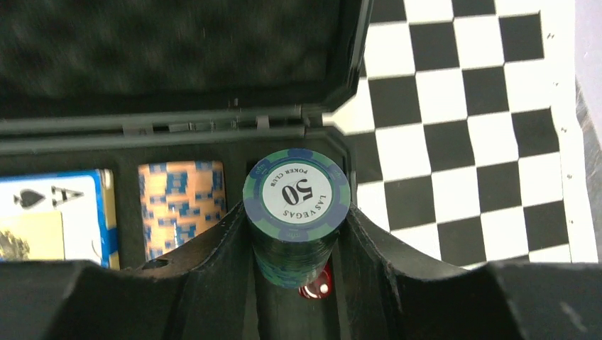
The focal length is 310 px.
- Which object lies further away from the lens, the spot at 334,220 or the spot at 564,25?
= spot at 564,25
- Could you work out the distance between the spot at 257,278 and the spot at 116,245? Measure in centimeters. Just the number.
= 7.0
- I want to know how far the spot at 150,83 is from the spot at 564,25. Measure in centimeters. Just the number.
= 30.6
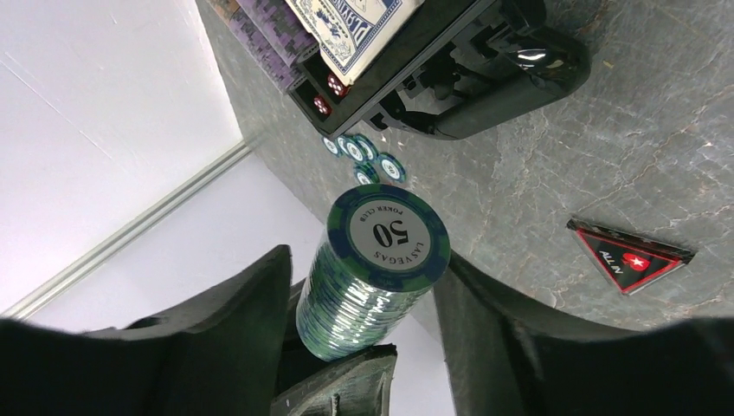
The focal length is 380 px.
- Which object lies further away from the lens, the spot at 453,230 or the spot at 323,257?
= spot at 453,230
- Could you work out the distance between the spot at 453,230 and the spot at 323,257? Measure in centimeters. Just the number.
= 31.1
- I want to know how far the spot at 238,132 is from the spot at 211,94. Measure in centimeters. Just the number.
= 18.1
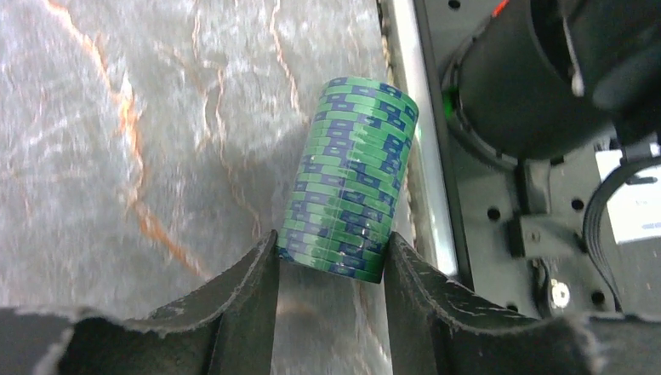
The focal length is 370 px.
- Which object lies further away from the lens, the spot at 412,199 or the spot at 526,6?
= spot at 412,199
- Could you work out the distance between the spot at 526,6 and the spot at 49,159? Measure in centimeters. Just the number.
= 18.5
- I want to know how far the spot at 412,199 is from the spot at 623,320. Measure in centimeters. Just the number.
= 13.2
